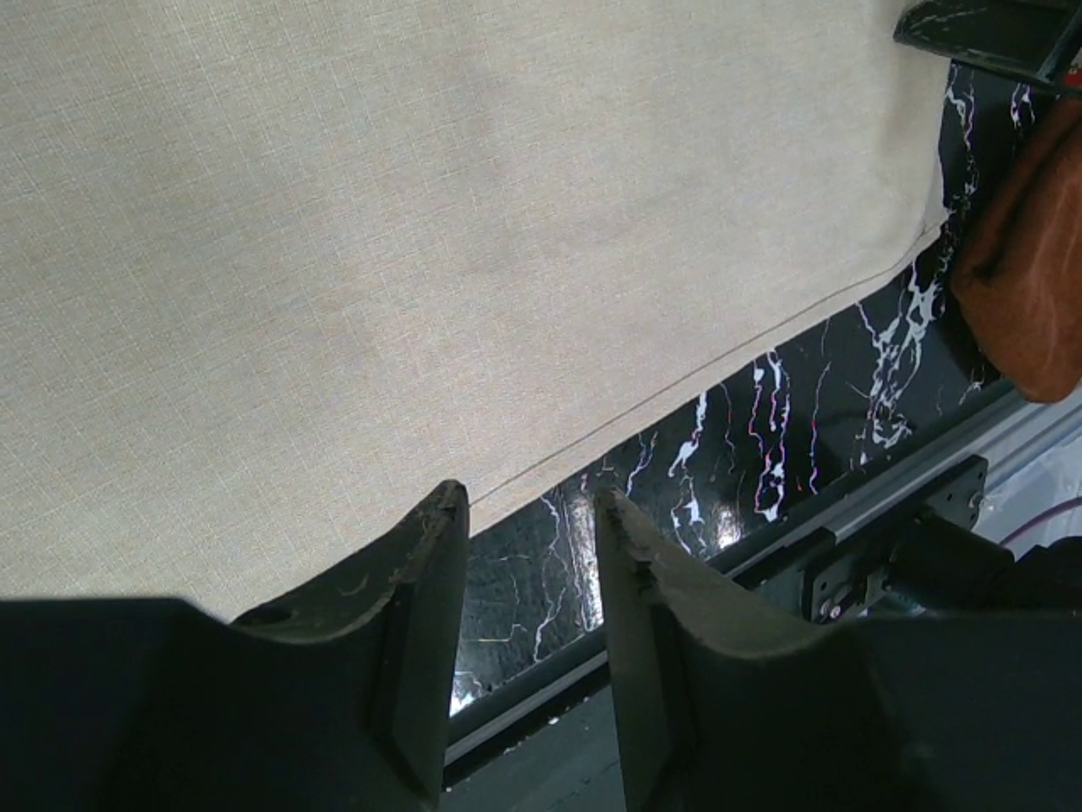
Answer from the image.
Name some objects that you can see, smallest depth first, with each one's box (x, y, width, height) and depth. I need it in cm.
beige cloth: [0, 0, 947, 614]; 20.8 cm
brown cloth: [952, 98, 130, 305]; 38.0 cm

